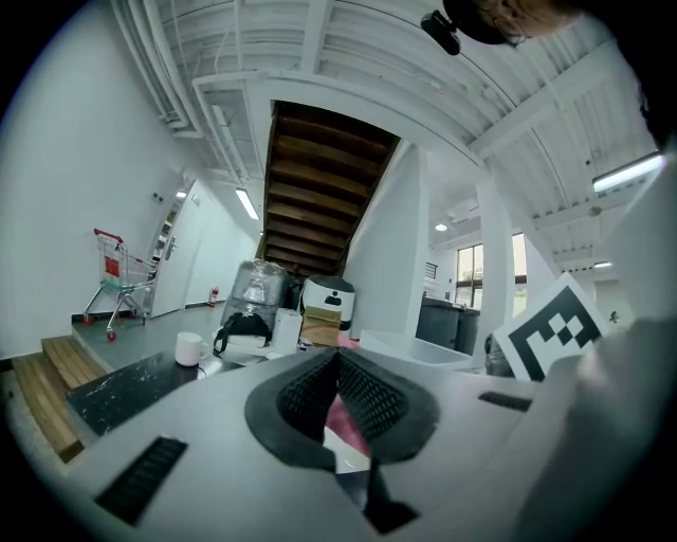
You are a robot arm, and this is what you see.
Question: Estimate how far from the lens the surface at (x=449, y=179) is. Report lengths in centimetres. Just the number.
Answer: 426.3

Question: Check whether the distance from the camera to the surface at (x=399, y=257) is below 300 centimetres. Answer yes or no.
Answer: yes

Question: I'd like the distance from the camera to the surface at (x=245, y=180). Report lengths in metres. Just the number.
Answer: 2.257

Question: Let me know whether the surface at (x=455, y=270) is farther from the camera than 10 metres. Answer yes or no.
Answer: no

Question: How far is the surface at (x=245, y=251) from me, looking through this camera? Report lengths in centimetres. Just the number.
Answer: 437.2

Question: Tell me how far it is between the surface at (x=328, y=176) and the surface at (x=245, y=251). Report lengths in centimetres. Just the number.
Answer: 381.9

